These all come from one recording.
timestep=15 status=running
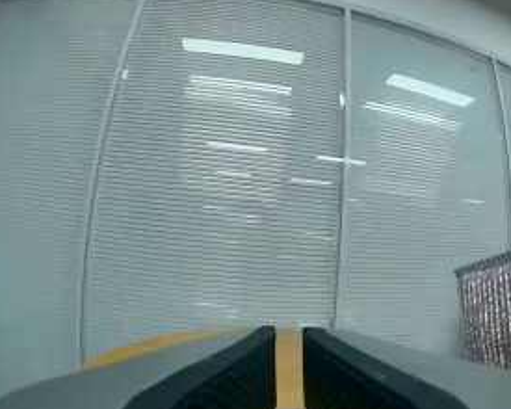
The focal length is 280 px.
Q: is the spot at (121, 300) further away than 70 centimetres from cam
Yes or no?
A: Yes
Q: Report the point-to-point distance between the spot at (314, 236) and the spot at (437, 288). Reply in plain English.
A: As the crow flies, the spot at (314, 236) to the spot at (437, 288) is 64.9 centimetres.
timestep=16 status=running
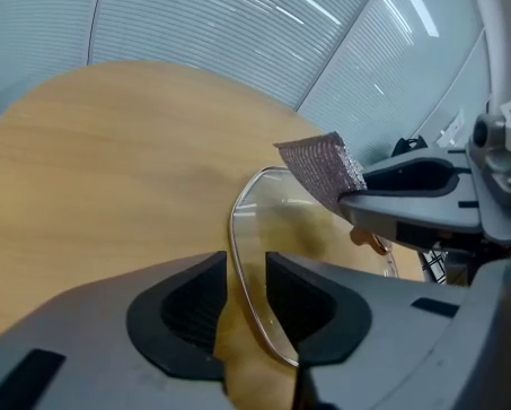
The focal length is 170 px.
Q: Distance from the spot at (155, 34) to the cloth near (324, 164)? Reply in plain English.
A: As the crow flies, the cloth near (324, 164) to the spot at (155, 34) is 79.0 centimetres.
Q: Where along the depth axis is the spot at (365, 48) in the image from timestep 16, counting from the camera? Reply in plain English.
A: Seen from the camera, the spot at (365, 48) in the image from timestep 16 lies at a depth of 52.8 centimetres.
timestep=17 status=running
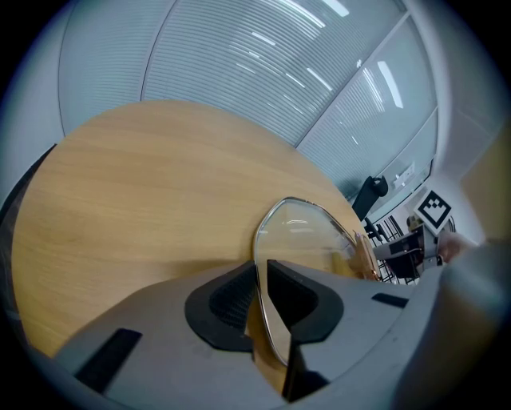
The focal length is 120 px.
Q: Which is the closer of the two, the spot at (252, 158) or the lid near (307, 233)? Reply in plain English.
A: Looking at the spot at (252, 158) and the lid near (307, 233), the camera sits closer to the lid near (307, 233).
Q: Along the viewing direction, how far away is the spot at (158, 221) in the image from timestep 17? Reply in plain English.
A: Seen from the camera, the spot at (158, 221) in the image from timestep 17 lies at a depth of 9.4 centimetres.
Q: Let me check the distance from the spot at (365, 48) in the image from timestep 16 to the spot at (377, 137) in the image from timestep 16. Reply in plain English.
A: The vector from the spot at (365, 48) in the image from timestep 16 to the spot at (377, 137) in the image from timestep 16 has a length of 62.7 centimetres.
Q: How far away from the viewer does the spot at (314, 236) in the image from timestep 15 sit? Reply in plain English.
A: By my estimate, the spot at (314, 236) in the image from timestep 15 is 110.4 centimetres from the camera.
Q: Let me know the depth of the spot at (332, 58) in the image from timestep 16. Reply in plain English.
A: Along the camera's viewing axis, the spot at (332, 58) in the image from timestep 16 is 56.5 centimetres out.
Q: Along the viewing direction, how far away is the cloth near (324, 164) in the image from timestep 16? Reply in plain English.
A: Measured from the camera, the cloth near (324, 164) in the image from timestep 16 is 12.5 centimetres away.
